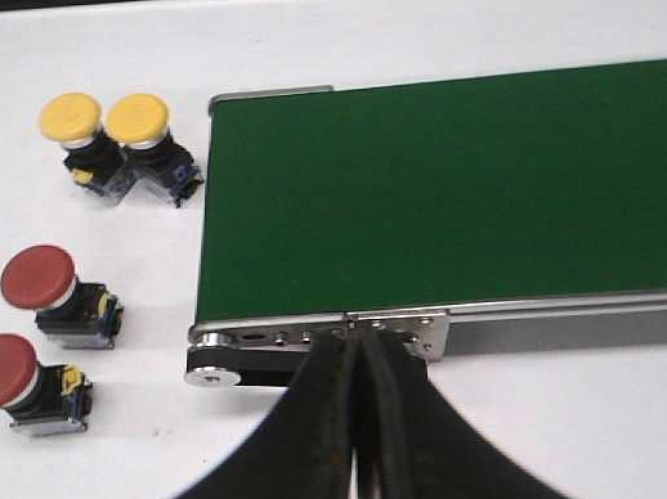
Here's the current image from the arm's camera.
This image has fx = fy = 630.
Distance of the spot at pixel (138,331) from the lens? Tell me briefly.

Roughly 39.8 cm.

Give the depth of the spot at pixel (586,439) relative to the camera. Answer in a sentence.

That's 34.0 cm.

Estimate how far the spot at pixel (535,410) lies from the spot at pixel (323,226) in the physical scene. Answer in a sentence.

It comes to 15.5 cm.

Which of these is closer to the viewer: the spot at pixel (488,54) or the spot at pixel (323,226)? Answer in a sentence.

The spot at pixel (323,226) is nearer the lens.

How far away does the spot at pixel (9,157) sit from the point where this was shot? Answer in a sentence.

The camera is 47.9 cm from the spot at pixel (9,157).

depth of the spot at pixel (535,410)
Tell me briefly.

Depth: 35.0 cm.

